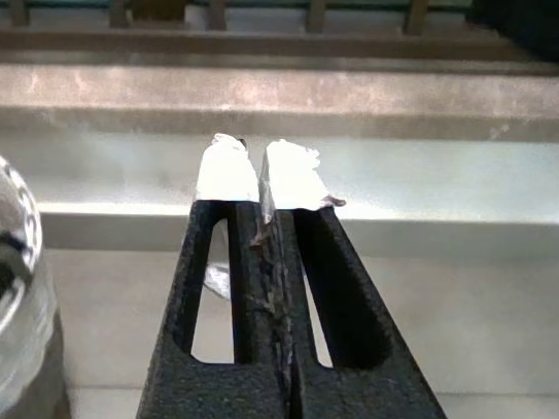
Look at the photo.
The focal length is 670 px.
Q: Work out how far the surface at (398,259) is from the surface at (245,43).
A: 41.9 centimetres
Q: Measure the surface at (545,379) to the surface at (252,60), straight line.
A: 58.3 centimetres
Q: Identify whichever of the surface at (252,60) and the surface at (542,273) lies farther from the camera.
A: The surface at (542,273)
